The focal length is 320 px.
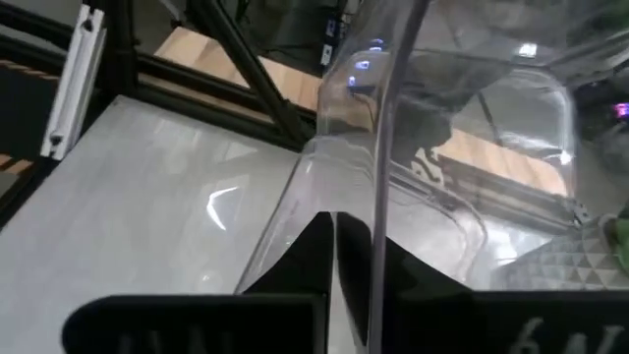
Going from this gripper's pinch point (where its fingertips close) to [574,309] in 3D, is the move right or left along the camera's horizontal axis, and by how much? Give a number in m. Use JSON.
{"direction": "right", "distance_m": 0.019}

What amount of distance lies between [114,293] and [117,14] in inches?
10.45

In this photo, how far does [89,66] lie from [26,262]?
0.632 ft

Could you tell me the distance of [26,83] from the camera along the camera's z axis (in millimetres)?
359

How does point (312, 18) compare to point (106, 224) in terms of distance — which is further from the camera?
point (312, 18)

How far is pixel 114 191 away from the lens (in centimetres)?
31.8

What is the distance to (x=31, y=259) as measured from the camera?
0.855ft

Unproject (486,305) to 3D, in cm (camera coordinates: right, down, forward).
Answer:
(1.9, 1.4, 3.5)

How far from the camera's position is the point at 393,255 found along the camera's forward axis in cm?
7.4

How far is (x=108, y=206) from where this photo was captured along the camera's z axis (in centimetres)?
30.7

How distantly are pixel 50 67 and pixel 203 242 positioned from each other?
11.24 inches

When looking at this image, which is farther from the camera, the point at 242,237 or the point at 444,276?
the point at 242,237

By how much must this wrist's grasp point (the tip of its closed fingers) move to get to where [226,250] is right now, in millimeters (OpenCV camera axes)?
(-96, 53, 212)

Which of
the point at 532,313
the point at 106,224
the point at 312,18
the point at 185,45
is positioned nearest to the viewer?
the point at 532,313

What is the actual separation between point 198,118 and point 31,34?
0.221 meters

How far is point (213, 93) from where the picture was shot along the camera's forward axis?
1.397 feet

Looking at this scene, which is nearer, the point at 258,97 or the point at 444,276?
the point at 444,276

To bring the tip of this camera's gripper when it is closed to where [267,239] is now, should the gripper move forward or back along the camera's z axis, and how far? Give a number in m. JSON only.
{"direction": "forward", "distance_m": 0.234}

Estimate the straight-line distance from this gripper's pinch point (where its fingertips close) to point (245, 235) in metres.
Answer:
0.246

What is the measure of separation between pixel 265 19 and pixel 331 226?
74.36 inches

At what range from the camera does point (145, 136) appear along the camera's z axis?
0.370 meters

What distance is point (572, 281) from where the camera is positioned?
339 millimetres

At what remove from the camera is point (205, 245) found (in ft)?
1.041

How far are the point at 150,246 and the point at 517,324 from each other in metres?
0.318

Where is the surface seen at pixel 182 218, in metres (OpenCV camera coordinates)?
(-0.132, 0.041, 0.326)

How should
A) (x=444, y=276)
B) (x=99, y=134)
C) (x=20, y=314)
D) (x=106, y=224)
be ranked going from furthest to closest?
(x=99, y=134) → (x=106, y=224) → (x=20, y=314) → (x=444, y=276)

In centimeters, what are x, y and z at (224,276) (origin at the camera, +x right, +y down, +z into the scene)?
(-8.3, 9.4, 30.5)
